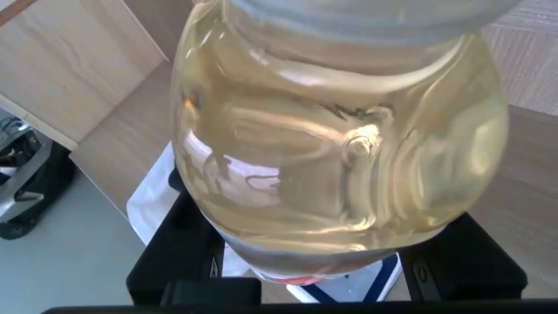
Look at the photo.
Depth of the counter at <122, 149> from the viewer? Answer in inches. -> The camera is 23.6 inches from the counter at <122, 149>.
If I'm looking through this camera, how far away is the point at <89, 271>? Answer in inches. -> It's 50.5 inches away.
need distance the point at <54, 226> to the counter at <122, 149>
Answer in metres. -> Roughly 1.289 metres.
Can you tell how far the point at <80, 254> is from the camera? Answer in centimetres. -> About 135.0 centimetres from the camera.
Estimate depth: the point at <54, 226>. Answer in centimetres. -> Roughly 148.7 centimetres from the viewpoint.
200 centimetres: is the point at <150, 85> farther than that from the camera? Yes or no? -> No
